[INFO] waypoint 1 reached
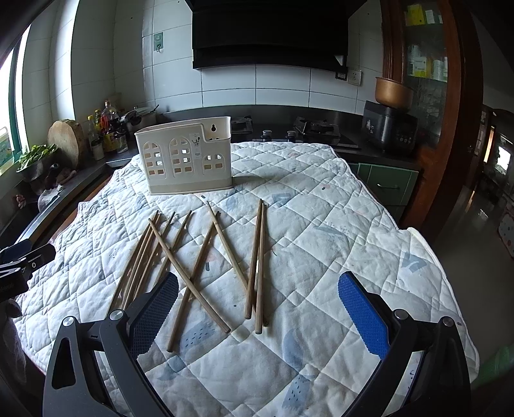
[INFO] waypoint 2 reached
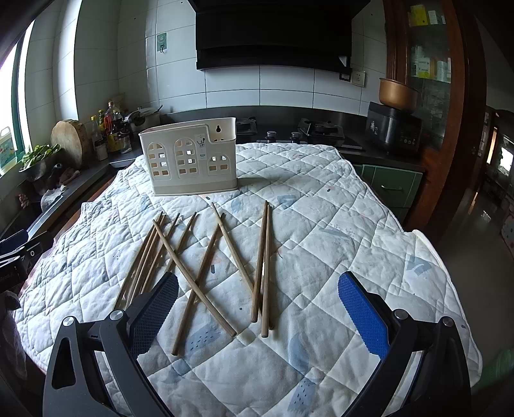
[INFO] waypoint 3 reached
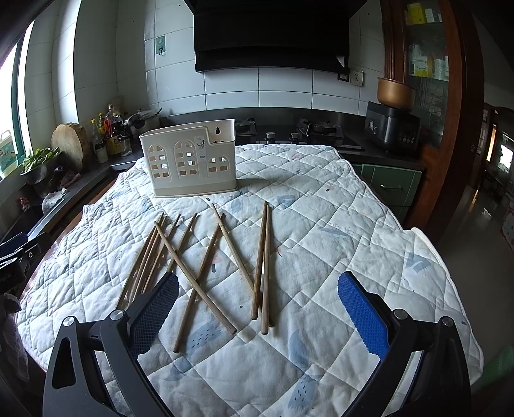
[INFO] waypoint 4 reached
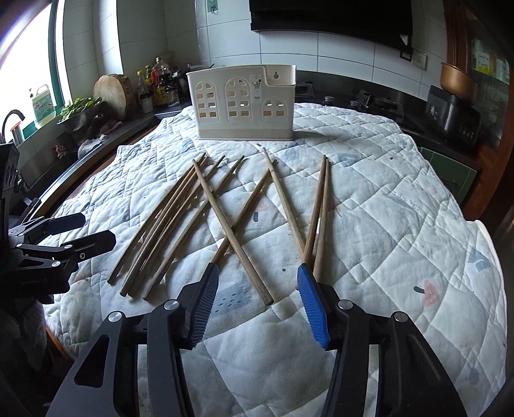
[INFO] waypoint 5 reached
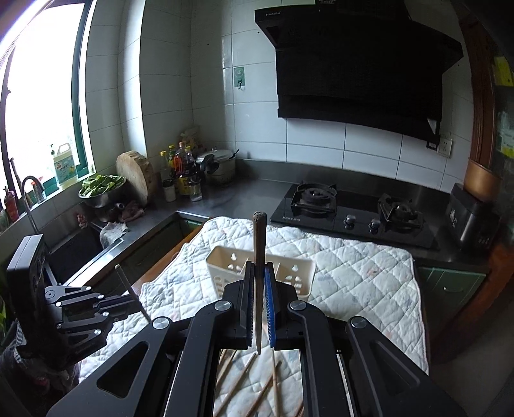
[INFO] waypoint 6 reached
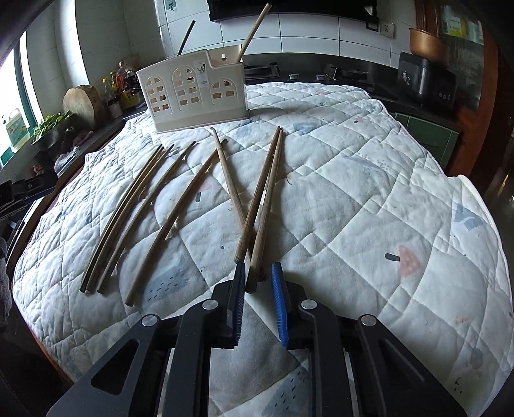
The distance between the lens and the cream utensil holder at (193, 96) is 0.284 metres.
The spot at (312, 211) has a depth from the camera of 0.167 metres.
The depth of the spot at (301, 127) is 0.280 metres.
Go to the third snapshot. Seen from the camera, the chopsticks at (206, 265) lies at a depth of 0.253 metres.
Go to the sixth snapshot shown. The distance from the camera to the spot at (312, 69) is 0.846 metres.
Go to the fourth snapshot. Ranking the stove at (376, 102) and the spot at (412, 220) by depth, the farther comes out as the stove at (376, 102).
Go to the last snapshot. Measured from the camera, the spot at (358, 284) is 0.119 metres away.
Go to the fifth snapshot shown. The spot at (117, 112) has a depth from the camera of 0.875 metres.
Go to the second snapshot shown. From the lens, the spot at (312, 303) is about 0.205 metres away.
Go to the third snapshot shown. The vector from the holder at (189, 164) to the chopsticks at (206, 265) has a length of 0.217 metres.
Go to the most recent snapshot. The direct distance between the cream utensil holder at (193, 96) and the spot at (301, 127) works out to 0.194 metres.
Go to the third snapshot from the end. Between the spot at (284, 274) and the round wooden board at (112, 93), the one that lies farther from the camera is the round wooden board at (112, 93).
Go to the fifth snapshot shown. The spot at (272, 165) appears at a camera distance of 1.151 metres.
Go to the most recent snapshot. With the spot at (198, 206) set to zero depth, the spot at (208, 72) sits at 0.066 metres.
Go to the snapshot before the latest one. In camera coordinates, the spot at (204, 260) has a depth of 0.563 metres.
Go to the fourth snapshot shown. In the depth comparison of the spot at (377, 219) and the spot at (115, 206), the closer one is the spot at (377, 219).
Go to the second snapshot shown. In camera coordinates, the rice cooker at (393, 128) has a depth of 0.692 metres.
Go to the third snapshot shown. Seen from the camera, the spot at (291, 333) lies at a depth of 0.177 metres.
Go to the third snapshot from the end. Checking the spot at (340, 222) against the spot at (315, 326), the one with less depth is the spot at (315, 326).
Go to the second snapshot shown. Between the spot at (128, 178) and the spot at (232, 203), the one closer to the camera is the spot at (232, 203).
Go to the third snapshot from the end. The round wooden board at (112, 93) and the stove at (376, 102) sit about 1.248 metres from each other.
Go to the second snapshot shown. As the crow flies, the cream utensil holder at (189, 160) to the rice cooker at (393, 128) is 0.896 metres.
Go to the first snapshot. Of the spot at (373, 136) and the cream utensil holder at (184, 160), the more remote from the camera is the spot at (373, 136).
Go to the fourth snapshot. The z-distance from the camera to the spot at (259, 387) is 0.095 metres.
